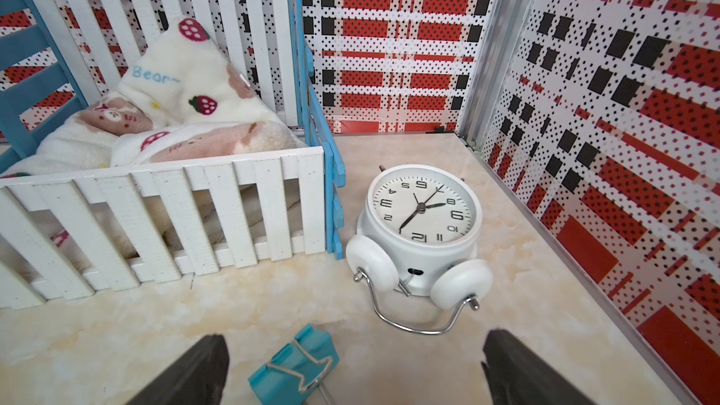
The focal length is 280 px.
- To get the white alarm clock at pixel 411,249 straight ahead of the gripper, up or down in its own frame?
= down
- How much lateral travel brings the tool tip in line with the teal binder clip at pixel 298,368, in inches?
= 1.3 left
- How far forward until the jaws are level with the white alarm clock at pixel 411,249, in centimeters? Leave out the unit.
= 11.3
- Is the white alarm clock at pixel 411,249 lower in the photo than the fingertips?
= no
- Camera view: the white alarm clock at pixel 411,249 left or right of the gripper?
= right
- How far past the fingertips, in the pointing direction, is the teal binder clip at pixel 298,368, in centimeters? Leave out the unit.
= 4.6
